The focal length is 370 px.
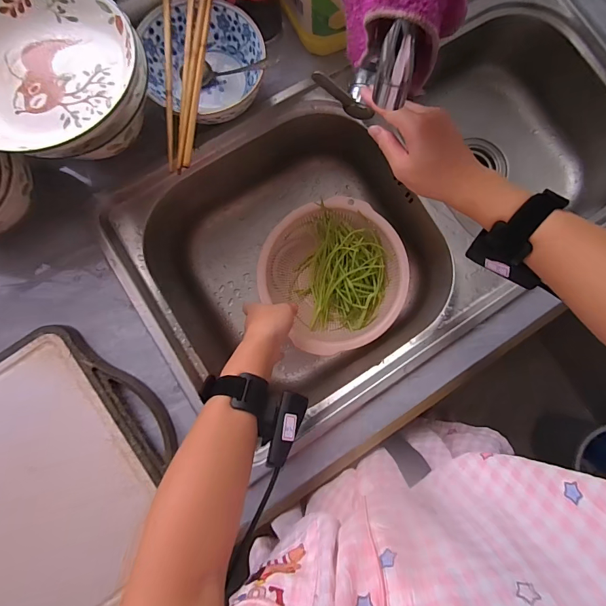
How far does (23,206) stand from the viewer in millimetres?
456

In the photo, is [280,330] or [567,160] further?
[567,160]

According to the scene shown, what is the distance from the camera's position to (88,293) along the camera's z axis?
1.591 feet

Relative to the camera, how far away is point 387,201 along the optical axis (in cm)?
61.0

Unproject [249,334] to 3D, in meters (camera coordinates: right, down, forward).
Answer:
(-0.055, 0.031, 0.419)

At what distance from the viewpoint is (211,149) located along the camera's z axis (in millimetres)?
496

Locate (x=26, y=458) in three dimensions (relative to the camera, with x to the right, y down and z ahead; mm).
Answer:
(-311, 171, 487)

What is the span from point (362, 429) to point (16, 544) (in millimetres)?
408

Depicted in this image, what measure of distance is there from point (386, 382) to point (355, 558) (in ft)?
0.75

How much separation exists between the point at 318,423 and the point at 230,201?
0.39 metres

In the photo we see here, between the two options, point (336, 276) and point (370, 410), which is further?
point (336, 276)

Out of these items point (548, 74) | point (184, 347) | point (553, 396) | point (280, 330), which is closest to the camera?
point (280, 330)

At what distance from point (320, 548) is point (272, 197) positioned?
523mm

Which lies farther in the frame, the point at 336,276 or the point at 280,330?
the point at 336,276

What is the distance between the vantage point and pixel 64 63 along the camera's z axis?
37.1 cm

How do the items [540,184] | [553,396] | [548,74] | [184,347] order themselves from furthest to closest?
1. [553,396]
2. [540,184]
3. [548,74]
4. [184,347]

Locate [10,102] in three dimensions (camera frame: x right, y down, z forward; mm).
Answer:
(-273, -193, 364)

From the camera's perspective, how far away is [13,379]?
47.2cm

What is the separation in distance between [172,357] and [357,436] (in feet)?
0.79

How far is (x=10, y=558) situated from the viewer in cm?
48.9

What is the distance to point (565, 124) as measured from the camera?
570 millimetres

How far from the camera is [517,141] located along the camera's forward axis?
63.0 centimetres

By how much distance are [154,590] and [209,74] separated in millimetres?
513
